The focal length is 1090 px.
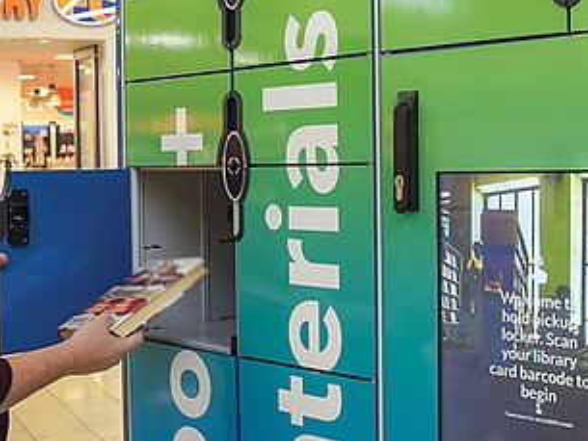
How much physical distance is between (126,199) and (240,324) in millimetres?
479

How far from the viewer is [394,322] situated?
6.88 feet

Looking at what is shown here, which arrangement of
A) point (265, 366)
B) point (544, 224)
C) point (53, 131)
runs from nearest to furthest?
1. point (544, 224)
2. point (265, 366)
3. point (53, 131)

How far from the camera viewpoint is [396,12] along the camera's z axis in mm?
2051

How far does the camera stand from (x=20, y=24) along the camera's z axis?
39.5ft

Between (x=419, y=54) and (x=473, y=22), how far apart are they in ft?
0.43

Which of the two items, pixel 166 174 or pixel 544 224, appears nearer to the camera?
pixel 544 224

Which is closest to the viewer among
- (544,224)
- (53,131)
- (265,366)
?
(544,224)

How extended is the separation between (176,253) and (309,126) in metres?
0.71

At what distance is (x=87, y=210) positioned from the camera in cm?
260

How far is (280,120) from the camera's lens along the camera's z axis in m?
2.31

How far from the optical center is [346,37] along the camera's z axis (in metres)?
2.16

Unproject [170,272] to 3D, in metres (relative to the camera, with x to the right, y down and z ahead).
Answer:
(-0.25, 0.10, 2.18)

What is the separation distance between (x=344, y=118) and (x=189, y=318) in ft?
3.08

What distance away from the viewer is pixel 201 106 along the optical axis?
8.20ft

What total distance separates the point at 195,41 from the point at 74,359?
95 centimetres

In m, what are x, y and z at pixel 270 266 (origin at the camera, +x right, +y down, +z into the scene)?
(-0.05, 0.10, 2.38)

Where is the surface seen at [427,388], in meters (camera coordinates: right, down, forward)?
(0.25, 0.31, 2.04)

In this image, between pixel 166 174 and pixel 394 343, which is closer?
pixel 394 343

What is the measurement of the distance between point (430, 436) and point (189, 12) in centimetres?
111

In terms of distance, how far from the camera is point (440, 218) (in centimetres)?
200

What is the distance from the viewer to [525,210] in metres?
1.87
